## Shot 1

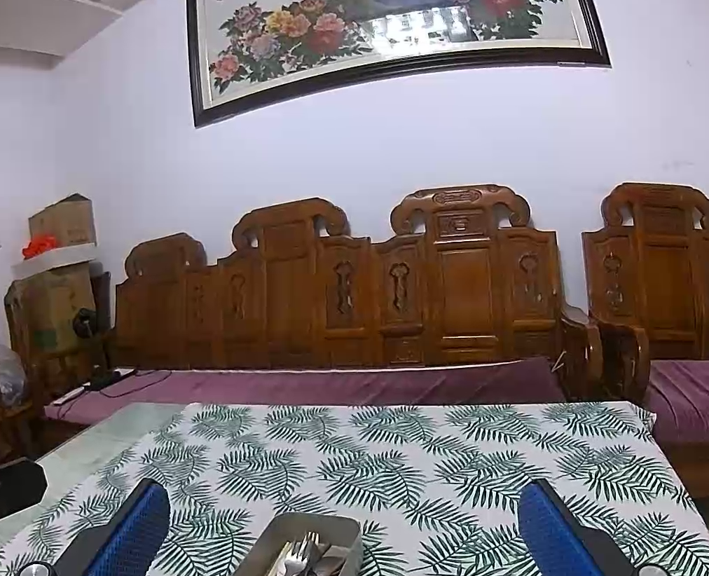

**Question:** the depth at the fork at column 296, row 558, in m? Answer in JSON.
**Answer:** {"answer_m": 0.46}

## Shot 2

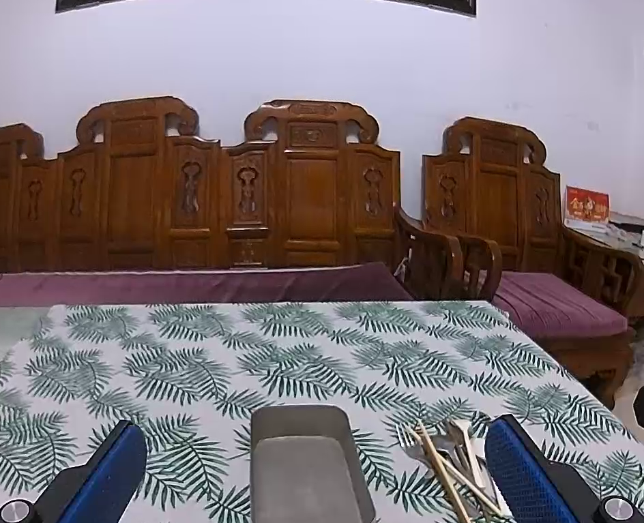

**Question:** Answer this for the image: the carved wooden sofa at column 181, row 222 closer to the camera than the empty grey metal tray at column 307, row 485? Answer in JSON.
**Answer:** {"answer": false}

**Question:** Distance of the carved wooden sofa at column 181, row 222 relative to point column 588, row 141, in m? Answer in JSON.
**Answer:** {"answer_m": 1.94}

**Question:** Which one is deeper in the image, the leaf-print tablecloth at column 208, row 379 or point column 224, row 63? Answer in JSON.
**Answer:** {"answer": "point column 224, row 63"}

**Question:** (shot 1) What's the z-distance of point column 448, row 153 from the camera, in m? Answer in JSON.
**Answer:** {"answer_m": 1.59}

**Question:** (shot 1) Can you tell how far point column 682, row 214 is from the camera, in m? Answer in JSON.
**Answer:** {"answer_m": 1.29}

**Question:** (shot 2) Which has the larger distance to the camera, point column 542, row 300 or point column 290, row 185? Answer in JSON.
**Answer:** {"answer": "point column 290, row 185"}

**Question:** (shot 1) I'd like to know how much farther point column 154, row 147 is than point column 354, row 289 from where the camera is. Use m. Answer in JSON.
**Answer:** {"answer_m": 0.29}

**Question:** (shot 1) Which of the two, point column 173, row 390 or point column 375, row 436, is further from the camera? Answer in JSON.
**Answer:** {"answer": "point column 173, row 390"}

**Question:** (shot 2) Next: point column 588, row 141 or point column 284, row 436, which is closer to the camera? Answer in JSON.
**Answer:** {"answer": "point column 284, row 436"}

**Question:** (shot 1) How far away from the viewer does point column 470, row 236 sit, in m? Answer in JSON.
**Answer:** {"answer_m": 1.57}

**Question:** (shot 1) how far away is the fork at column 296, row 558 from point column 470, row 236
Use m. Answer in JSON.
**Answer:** {"answer_m": 1.33}

